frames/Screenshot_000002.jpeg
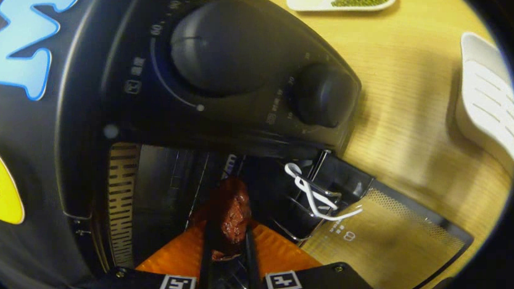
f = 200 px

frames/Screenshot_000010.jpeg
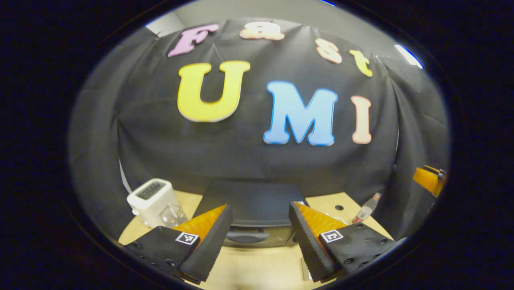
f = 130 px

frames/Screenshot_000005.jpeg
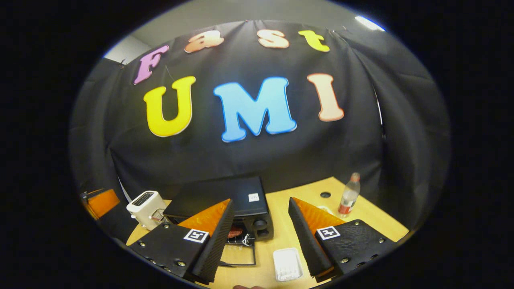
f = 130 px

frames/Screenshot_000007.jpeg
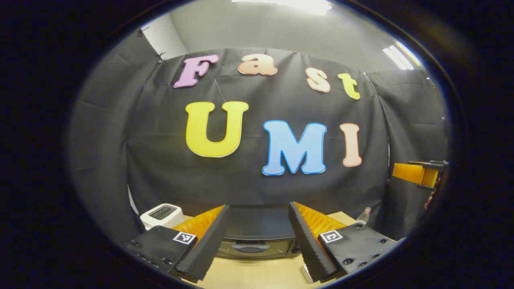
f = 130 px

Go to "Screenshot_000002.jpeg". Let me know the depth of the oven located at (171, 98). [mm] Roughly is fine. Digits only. 59
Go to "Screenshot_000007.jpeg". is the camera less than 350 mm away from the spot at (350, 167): no
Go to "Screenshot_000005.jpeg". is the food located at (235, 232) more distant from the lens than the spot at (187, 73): no
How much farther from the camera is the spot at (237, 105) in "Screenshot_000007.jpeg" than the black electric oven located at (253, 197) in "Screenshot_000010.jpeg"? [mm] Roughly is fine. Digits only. 275
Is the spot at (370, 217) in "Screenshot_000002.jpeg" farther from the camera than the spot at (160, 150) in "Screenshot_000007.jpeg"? no
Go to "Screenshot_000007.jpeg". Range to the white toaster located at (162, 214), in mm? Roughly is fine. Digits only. 375
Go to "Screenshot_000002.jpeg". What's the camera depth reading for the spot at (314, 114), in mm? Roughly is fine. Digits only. 96
